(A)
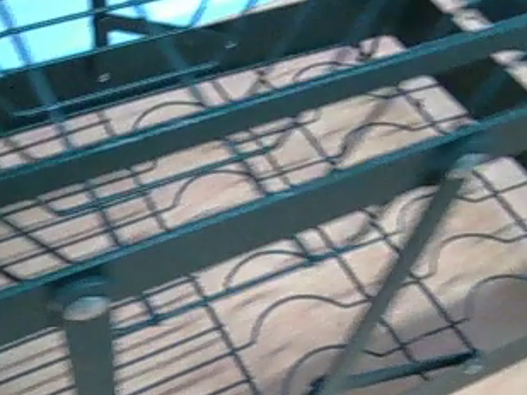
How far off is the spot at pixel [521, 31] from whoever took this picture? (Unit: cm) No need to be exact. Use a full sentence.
Judging by eye, the spot at pixel [521, 31] is 14 centimetres from the camera.
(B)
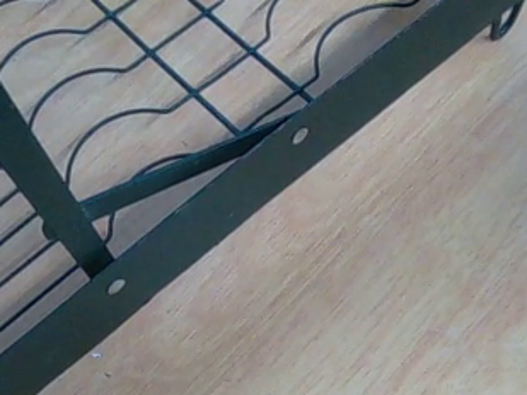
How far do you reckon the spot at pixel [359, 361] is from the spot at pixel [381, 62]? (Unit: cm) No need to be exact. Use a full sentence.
The straight-line distance between the spot at pixel [359, 361] and the spot at pixel [381, 62] is 13 centimetres.
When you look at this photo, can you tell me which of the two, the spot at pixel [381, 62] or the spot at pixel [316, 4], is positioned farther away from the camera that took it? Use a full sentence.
Looking at the spot at pixel [381, 62] and the spot at pixel [316, 4], the one further back is the spot at pixel [316, 4].
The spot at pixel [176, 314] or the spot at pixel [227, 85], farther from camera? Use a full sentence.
As for the spot at pixel [176, 314] and the spot at pixel [227, 85], the farther away is the spot at pixel [227, 85].
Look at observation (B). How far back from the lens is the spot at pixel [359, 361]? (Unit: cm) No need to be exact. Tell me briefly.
The depth of the spot at pixel [359, 361] is 29 centimetres.
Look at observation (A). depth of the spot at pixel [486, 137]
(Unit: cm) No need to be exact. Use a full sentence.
The spot at pixel [486, 137] lies at roughly 17 centimetres from the camera.
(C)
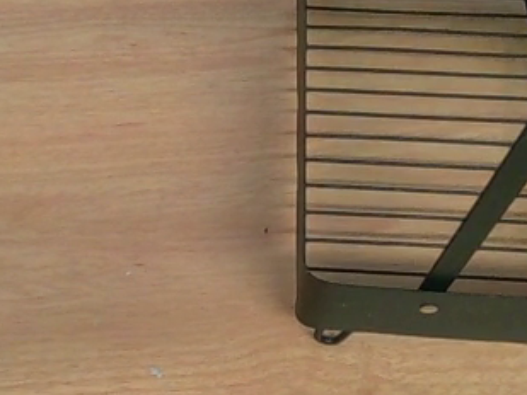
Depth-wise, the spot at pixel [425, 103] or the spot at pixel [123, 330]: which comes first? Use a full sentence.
Between the spot at pixel [123, 330] and the spot at pixel [425, 103], the nearer to the camera turns out to be the spot at pixel [123, 330].
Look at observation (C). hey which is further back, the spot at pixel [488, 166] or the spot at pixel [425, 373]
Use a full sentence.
Of the spot at pixel [488, 166] and the spot at pixel [425, 373], the one sitting further away is the spot at pixel [488, 166].
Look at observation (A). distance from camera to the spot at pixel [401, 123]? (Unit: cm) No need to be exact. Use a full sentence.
The picture puts the spot at pixel [401, 123] at a depth of 53 centimetres.
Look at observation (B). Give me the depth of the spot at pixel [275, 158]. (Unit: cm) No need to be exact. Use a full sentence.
Along the camera's viewing axis, the spot at pixel [275, 158] is 28 centimetres out.
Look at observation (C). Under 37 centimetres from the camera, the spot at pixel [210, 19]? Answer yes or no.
no
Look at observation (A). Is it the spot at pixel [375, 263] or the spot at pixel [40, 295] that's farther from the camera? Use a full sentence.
For the spot at pixel [375, 263] versus the spot at pixel [40, 295], the deeper object is the spot at pixel [375, 263].
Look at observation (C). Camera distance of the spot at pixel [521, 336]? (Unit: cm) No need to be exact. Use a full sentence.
Relative to the camera, the spot at pixel [521, 336] sits at a depth of 34 centimetres.
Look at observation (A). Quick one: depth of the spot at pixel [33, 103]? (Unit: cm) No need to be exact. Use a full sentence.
Measured from the camera, the spot at pixel [33, 103] is 45 centimetres away.
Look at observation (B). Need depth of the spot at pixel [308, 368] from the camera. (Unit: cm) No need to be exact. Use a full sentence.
The spot at pixel [308, 368] lies at roughly 29 centimetres from the camera.
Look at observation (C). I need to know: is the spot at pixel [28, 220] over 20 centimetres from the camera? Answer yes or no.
yes
